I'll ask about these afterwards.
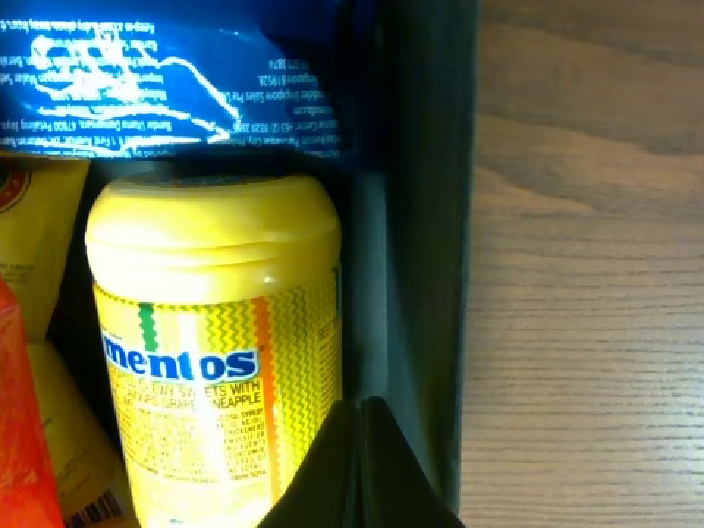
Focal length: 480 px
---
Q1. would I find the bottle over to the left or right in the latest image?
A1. left

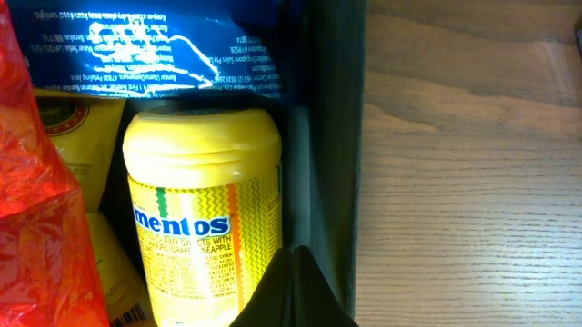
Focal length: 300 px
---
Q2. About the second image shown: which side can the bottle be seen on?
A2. left

